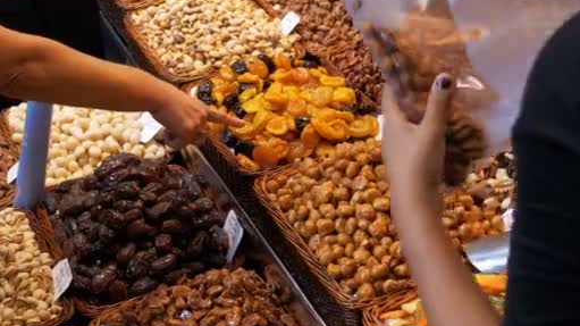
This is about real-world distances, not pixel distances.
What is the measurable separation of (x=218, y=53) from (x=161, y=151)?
63 cm

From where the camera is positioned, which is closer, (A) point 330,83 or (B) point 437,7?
(B) point 437,7

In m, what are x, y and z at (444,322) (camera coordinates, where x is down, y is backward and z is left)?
(0.21, -1.15, -0.20)

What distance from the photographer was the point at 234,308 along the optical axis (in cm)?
234

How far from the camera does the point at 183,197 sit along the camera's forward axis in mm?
2767

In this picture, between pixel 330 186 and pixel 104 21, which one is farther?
pixel 104 21

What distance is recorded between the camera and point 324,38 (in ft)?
12.0

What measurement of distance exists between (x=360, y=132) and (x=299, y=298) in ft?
2.41

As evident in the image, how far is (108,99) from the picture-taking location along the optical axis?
2.15m

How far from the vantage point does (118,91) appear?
84.9 inches

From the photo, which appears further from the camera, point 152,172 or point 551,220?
point 152,172

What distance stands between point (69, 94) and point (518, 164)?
150cm

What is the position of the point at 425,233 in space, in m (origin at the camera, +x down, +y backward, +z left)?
(0.10, -1.21, -0.19)

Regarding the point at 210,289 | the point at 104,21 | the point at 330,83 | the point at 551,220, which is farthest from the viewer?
the point at 104,21

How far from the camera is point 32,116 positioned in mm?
2549

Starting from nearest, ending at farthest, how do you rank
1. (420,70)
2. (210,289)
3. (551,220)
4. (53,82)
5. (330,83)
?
(551,220) → (420,70) → (53,82) → (210,289) → (330,83)

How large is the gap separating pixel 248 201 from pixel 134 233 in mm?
408

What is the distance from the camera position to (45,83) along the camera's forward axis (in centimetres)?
203

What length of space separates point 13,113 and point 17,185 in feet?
2.35

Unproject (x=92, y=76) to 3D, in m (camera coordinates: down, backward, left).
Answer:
(-0.20, -2.09, 0.47)

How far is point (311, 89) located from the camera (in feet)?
10.7

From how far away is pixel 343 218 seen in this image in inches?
99.7

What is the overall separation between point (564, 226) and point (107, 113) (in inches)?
113
